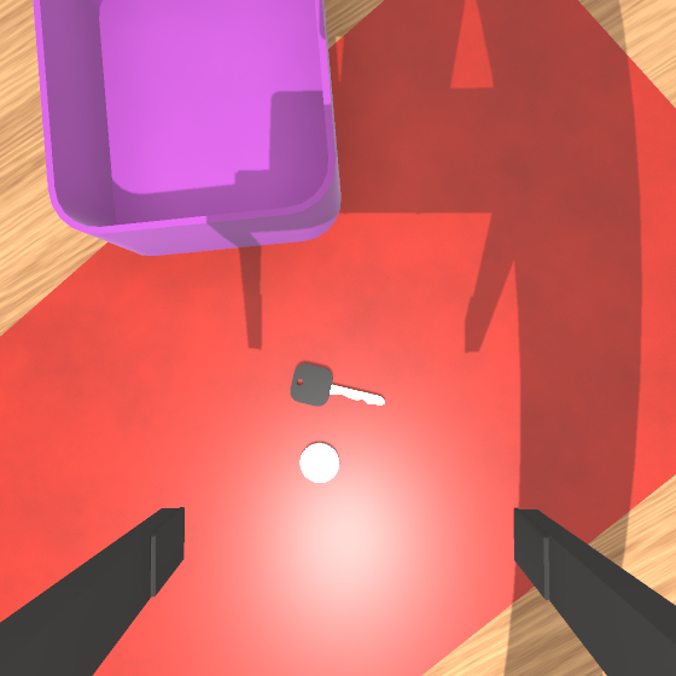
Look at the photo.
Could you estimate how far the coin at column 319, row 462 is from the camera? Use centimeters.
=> Close to 25.6 cm.
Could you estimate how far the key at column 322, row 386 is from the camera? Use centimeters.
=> Close to 25.5 cm.
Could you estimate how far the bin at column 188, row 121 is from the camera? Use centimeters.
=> Close to 26.0 cm.
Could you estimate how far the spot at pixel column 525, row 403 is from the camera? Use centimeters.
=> Close to 25.1 cm.
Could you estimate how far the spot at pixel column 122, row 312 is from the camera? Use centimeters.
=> Close to 26.5 cm.
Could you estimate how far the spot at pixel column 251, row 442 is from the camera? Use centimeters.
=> Close to 26.0 cm.
